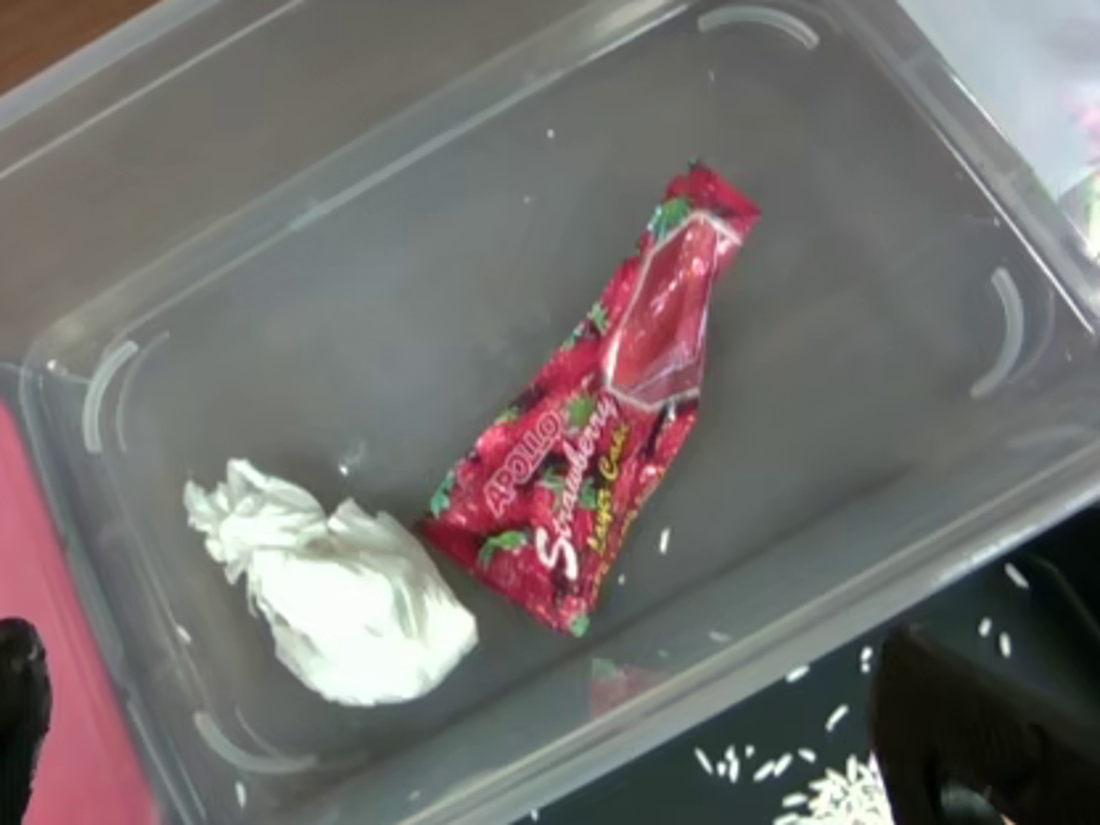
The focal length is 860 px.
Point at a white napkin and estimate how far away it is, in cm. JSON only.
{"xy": [374, 630], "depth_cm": 21.3}
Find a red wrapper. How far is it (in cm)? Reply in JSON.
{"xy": [538, 498], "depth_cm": 24.2}
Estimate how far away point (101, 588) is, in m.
0.263
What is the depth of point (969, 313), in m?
0.248
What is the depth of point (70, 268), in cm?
26.0
